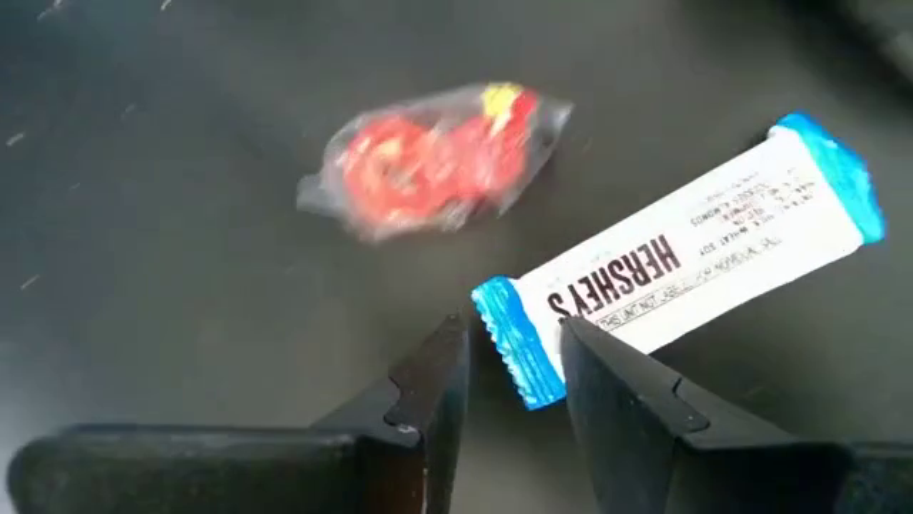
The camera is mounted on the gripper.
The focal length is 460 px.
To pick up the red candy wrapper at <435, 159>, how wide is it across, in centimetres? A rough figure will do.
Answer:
Around 3 centimeters, I'd say.
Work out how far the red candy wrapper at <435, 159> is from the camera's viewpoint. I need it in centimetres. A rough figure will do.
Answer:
Maybe 11 centimeters.
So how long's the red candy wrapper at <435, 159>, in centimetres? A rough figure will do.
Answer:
Approximately 7 centimeters.
